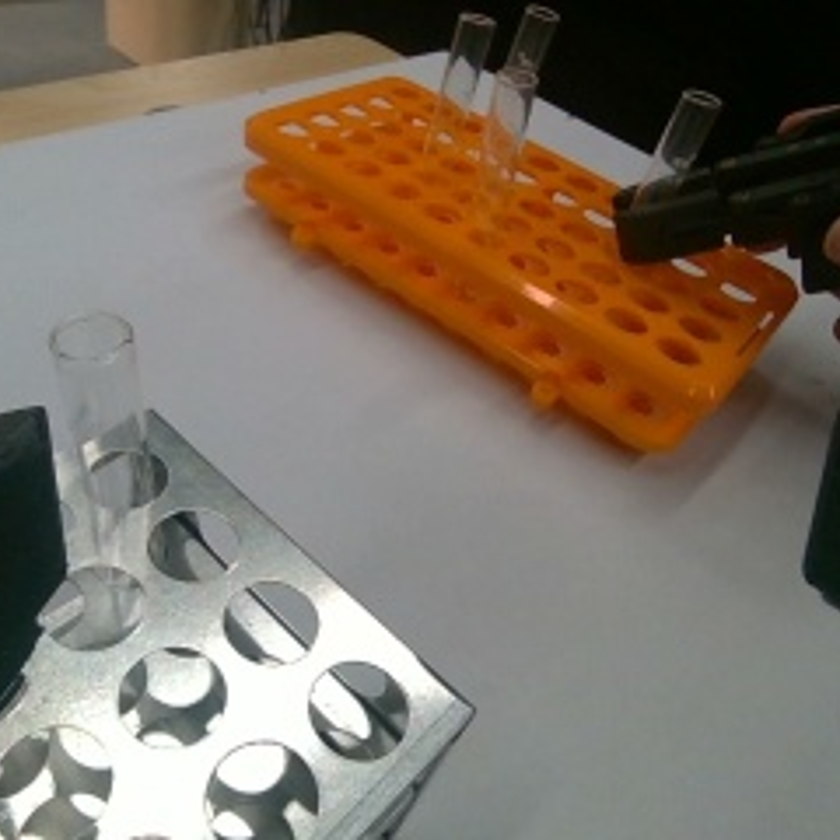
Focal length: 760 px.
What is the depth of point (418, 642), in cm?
23.5
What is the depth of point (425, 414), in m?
0.307
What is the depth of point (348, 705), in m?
0.141
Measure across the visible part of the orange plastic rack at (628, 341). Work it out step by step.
True span ≈ 24.0 cm
Opposite edges: (249, 122), (735, 377)
Apparent span = √((735 - 249)² + (377 - 122)²) = 549 px
